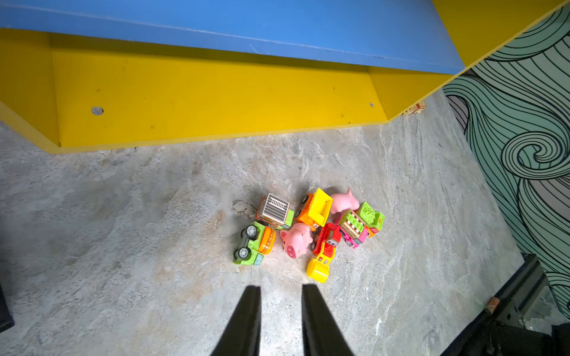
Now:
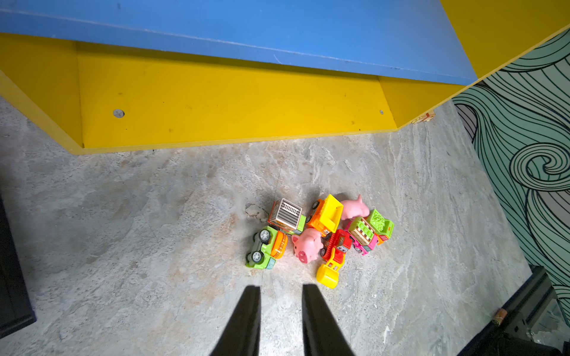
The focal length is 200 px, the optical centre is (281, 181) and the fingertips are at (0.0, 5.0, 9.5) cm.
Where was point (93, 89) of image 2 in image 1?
[70, 86]
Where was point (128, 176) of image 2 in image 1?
[109, 175]
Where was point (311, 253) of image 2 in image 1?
[299, 247]
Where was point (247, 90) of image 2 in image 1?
[233, 85]
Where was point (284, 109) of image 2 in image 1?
[271, 104]
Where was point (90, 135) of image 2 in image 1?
[67, 134]
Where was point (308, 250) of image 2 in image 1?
[297, 245]
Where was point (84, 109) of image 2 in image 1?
[60, 106]
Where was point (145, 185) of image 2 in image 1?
[127, 184]
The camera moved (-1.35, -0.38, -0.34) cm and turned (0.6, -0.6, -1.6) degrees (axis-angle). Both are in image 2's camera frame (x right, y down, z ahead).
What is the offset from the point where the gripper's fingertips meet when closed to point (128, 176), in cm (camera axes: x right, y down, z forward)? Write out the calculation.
Match in image 1: (109, 175)
Lens distortion: small
With the camera's turn undone = (109, 175) rotated by (-0.6, 0.6, 1.6) degrees = (113, 172)
Parallax in x = 113 - 128 = -15 px
Pixels from centre = 113 - 281 = -168 px
Depth = (focal length * move right - pixels from centre * move ahead) / parallax = (200 * (-1.35) - (-168) * (-0.34)) / (-15) = (-270 - 57.12) / (-15) = -327.12 / (-15) = 21.8 cm
Right of the camera = (x - centre x) * depth / focal length = (128 - 281) * 21.8 / 200 = -16.7 cm
Down from the camera = (y - centre y) * depth / focal length = (176 - 181) * 21.8 / 200 = -0.5 cm
From the fingertips = (right, down, depth) - fingertips = (-16.7, -0.5, 21.8) - (0.0, 5.0, 9.5) = (-16.7, -5.5, 12.3) cm
Between the fingers? no
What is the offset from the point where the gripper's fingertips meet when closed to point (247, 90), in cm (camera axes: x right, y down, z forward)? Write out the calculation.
Match in image 1: (233, 85)
Lens distortion: small
With the camera's turn undone = (233, 85) rotated by (-0.6, 0.6, 1.6) degrees = (238, 87)
Parallax in x = 238 - 247 = -9 px, too small to triangulate
Depth by eye: about 28.7 cm
Right of the camera: about -4.8 cm
Down from the camera: about -12.2 cm
From the fingertips = (right, down, depth) - fingertips = (-4.8, -12.2, 28.7) - (0.0, 5.0, 9.5) = (-4.8, -17.2, 19.2) cm
Between the fingers? no
